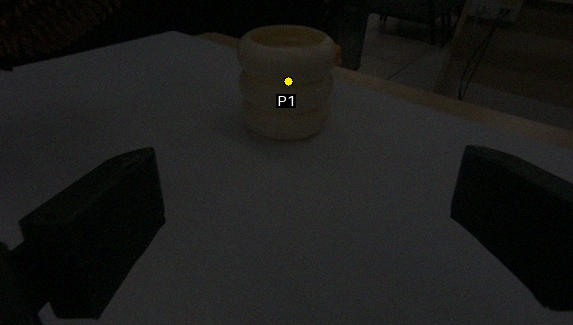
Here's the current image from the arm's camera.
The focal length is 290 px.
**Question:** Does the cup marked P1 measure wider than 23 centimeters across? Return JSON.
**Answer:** {"result": false}

